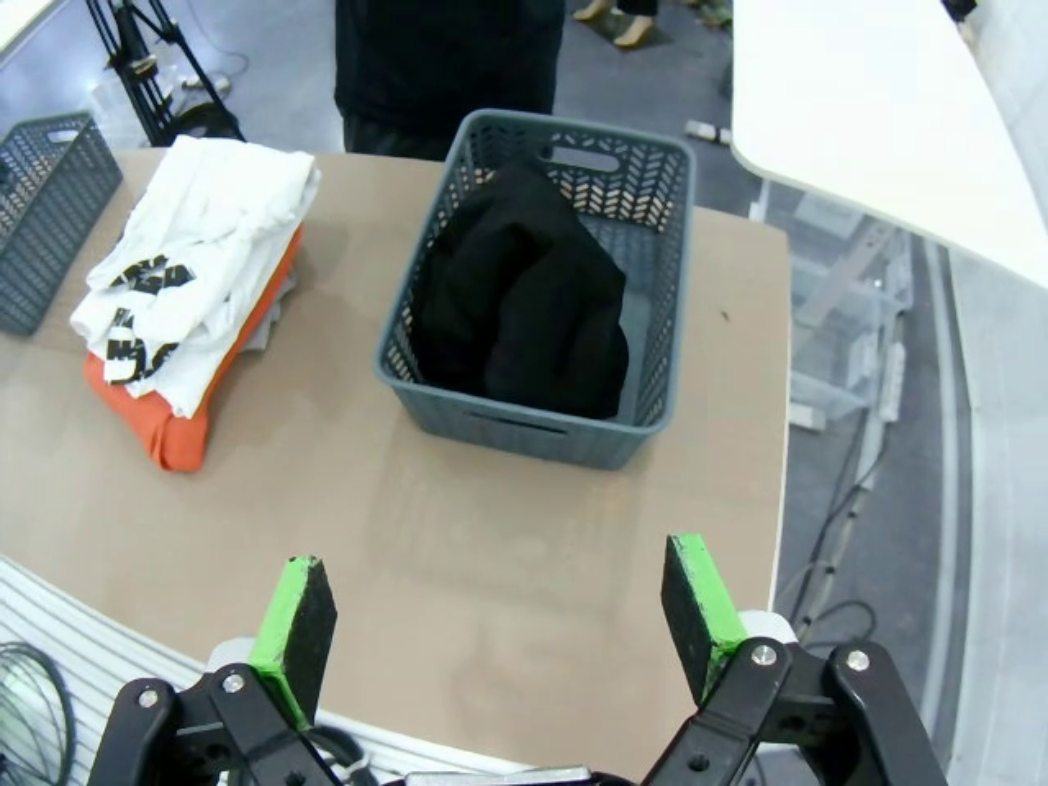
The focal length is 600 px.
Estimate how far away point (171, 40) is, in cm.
122.6
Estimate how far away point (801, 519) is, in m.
1.405
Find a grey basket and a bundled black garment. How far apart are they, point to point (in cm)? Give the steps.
Grey basket: at (627, 180), depth ~ 57.2 cm
Bundled black garment: at (518, 293), depth ~ 41.9 cm
Gap across the image ~ 18.6 cm
Depth gap = 57.2 - 41.9 = 15.3 cm
Distance = sqrt(gap across the image**2 + depth gap**2) = sqrt(18.6**2 + 15.3**2) = 24.1 cm
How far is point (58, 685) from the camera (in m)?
0.435
